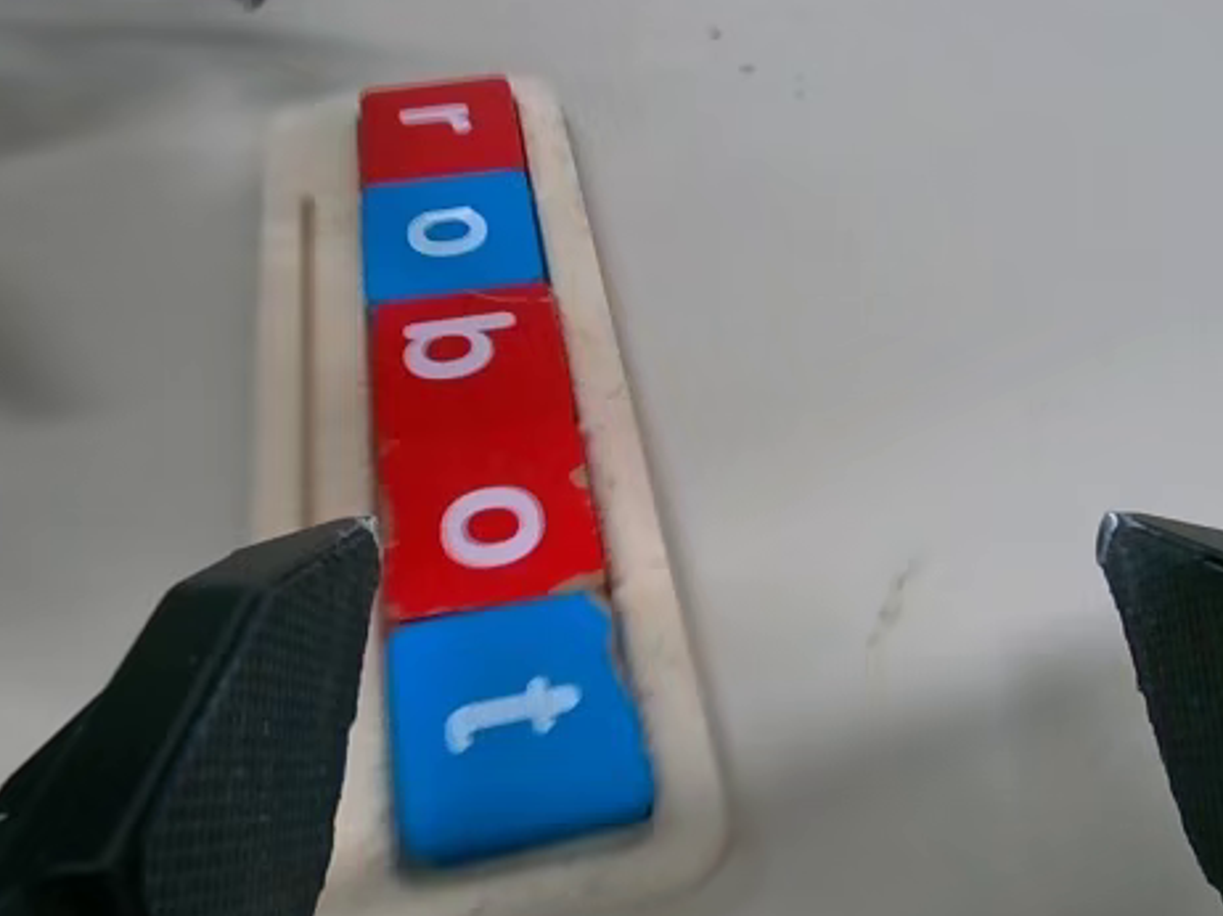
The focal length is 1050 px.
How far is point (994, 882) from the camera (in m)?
0.123
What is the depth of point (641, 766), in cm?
12.9
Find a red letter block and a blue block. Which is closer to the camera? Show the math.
Red letter block: at (485, 509), depth ≈ 15.2 cm
Blue block: at (514, 732), depth ≈ 13.1 cm
Comparison: 13.1 < 15.2
Closer: blue block
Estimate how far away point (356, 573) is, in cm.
9.6
